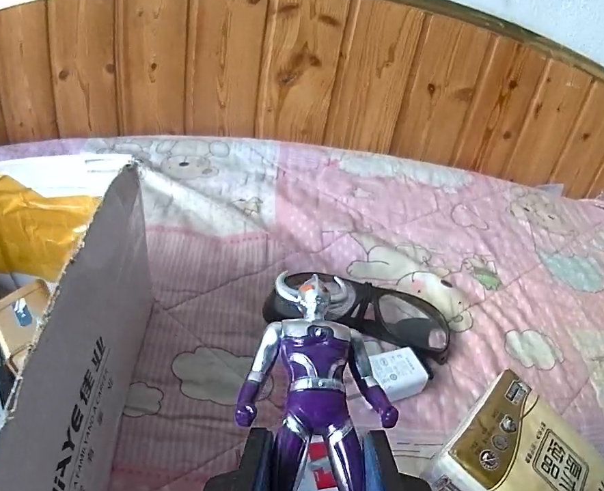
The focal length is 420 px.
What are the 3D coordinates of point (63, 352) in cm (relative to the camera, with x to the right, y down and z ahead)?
(-9.4, 3.7, 14.3)

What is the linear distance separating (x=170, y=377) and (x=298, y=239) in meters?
0.175

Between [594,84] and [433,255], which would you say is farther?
[594,84]

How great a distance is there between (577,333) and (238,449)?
329 mm

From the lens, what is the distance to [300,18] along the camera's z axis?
17.61 inches

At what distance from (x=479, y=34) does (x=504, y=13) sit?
0.168 ft

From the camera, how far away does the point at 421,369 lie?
0.861 ft

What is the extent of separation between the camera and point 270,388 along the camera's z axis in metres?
0.257

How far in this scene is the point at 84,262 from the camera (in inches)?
6.55

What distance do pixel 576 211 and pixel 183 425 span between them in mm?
621

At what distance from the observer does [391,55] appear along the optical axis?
47.8 cm

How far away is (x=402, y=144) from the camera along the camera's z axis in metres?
0.557

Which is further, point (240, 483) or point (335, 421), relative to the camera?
point (335, 421)

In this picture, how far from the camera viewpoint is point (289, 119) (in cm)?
52.8

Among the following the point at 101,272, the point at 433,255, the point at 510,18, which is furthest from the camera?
the point at 510,18

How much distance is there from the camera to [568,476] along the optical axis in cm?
9.9

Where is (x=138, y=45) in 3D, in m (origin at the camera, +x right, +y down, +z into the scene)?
(-0.194, -0.251, 0.445)

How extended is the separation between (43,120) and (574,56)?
72.5 cm

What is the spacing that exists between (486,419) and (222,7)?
48.4 cm

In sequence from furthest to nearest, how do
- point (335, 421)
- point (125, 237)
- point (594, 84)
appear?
point (594, 84)
point (125, 237)
point (335, 421)

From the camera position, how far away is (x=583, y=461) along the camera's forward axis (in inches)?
4.16

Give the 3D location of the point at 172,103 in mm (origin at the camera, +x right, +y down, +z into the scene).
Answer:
(-161, -186, 500)

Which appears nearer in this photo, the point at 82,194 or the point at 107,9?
the point at 82,194
